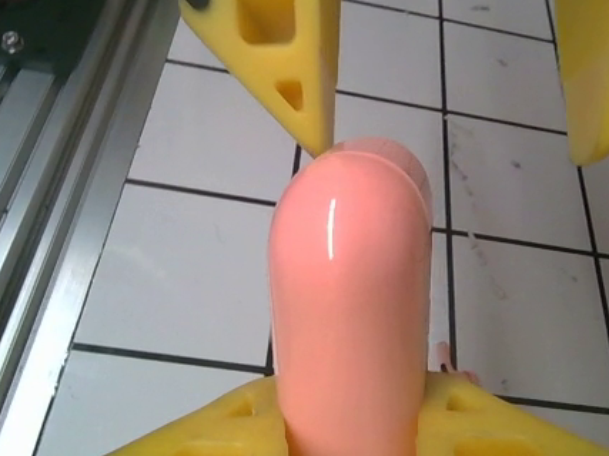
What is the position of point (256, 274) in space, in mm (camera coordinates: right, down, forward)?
(-27, 26, 319)

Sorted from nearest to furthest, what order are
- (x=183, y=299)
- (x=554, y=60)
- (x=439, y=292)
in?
1. (x=183, y=299)
2. (x=439, y=292)
3. (x=554, y=60)

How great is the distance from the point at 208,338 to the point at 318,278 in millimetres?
241

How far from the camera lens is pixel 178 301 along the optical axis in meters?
0.305

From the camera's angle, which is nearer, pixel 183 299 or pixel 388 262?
pixel 388 262

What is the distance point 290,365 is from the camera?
0.075 meters

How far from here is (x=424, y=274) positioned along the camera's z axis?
0.074m

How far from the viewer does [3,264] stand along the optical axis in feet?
0.992

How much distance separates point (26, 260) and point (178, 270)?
0.264 ft

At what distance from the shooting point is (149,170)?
13.45 inches

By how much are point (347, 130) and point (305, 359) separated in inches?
12.45

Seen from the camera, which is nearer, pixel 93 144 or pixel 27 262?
pixel 27 262

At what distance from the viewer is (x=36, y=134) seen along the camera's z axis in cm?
34.7

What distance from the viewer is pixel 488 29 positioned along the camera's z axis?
44.9 centimetres

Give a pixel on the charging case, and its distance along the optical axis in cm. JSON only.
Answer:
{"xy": [350, 342], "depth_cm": 7.0}

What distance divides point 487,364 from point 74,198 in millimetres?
252

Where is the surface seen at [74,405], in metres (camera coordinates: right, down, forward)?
(-0.108, 0.084, 0.275)

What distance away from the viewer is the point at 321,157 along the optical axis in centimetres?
7.6
